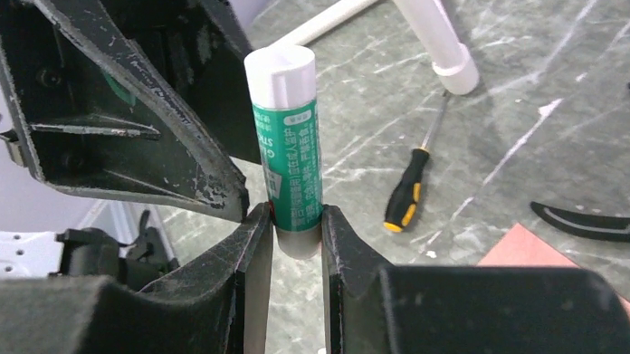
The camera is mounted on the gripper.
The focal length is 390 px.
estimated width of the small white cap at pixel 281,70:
1.9 cm
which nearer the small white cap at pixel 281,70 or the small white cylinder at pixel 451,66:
the small white cap
